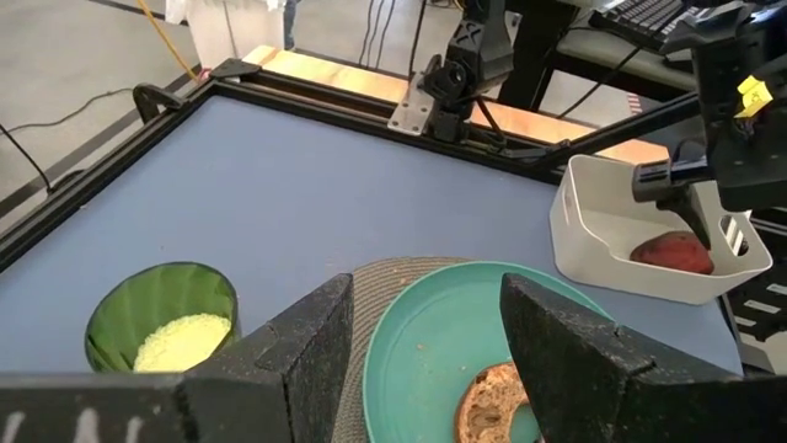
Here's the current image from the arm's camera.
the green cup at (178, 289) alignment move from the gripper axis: 17 centimetres to the left, 9 centimetres down
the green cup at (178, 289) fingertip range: 25 centimetres
